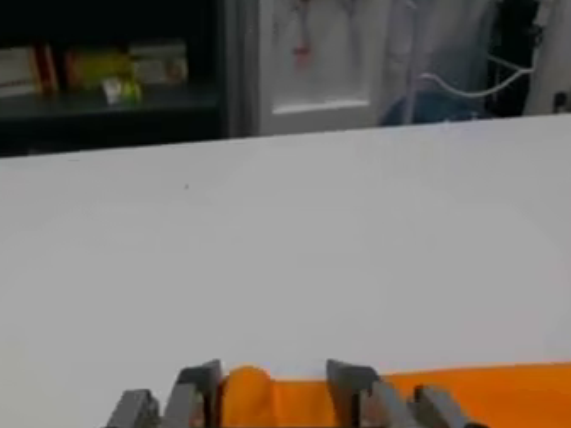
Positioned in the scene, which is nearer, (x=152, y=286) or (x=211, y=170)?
(x=152, y=286)

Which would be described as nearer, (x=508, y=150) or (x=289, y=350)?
(x=289, y=350)

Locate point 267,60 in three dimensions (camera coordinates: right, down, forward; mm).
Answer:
(-42, -340, 1263)

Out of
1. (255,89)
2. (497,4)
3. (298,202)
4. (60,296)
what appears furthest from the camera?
(497,4)

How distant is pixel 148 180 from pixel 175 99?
1072 mm

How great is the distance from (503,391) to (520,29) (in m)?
1.573

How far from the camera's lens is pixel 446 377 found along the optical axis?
0.227 meters

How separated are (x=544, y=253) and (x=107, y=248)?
233 millimetres

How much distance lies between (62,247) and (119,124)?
1.203 m

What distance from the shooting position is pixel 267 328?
0.820ft

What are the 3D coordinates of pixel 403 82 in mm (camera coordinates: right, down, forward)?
(325, -364, 1600)

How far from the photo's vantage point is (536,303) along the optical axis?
26.8 cm

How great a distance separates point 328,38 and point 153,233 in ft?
3.497

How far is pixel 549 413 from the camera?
0.213 metres

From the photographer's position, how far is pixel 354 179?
0.366 m

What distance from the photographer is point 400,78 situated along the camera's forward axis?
1602mm

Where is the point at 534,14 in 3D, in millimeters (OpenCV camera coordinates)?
(659, -528, 1555)

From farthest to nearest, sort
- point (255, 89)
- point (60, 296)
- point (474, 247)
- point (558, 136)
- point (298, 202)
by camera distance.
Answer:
point (255, 89) → point (558, 136) → point (298, 202) → point (474, 247) → point (60, 296)

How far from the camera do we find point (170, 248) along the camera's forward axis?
29.9 centimetres

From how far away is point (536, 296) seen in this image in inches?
10.71

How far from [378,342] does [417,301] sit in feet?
0.116

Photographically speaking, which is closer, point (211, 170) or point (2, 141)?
point (211, 170)

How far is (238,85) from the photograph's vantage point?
1462 mm
